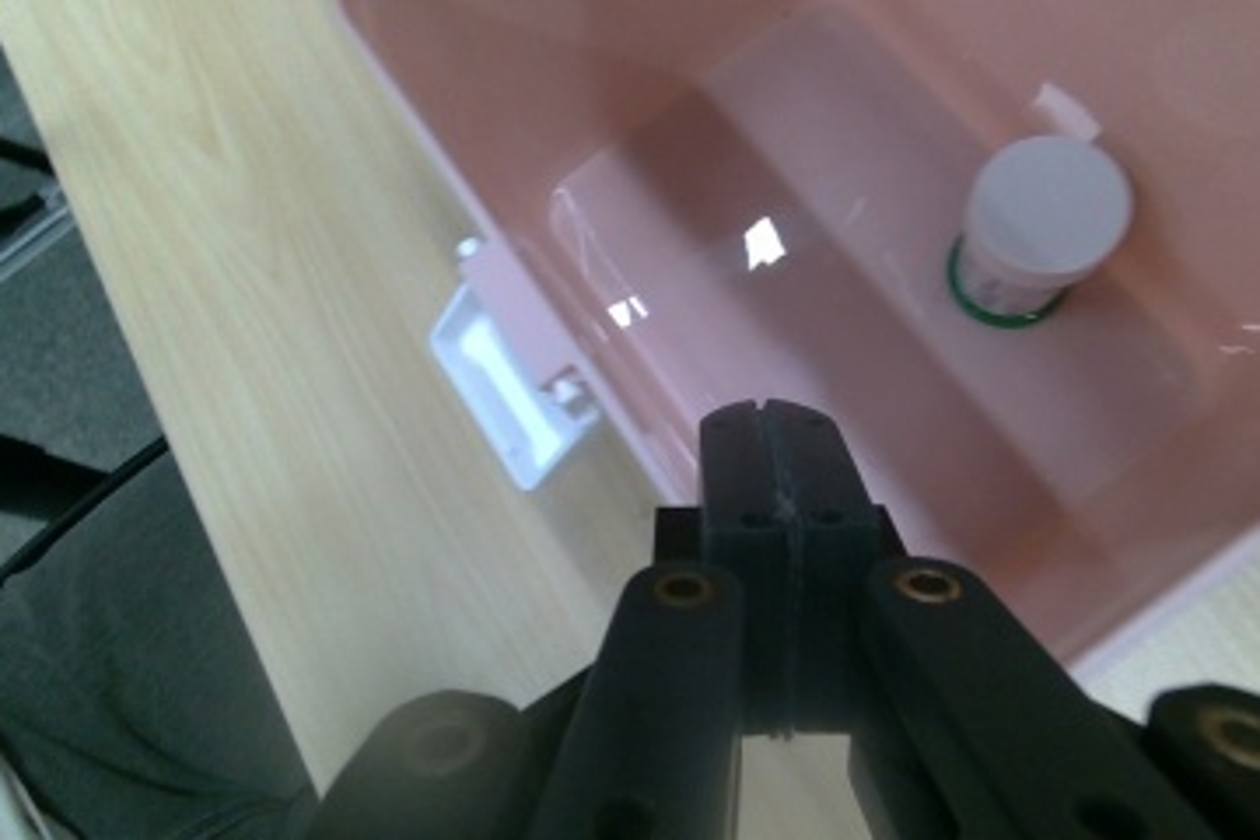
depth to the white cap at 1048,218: 20.1 centimeters.
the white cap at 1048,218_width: 3.8 centimeters.
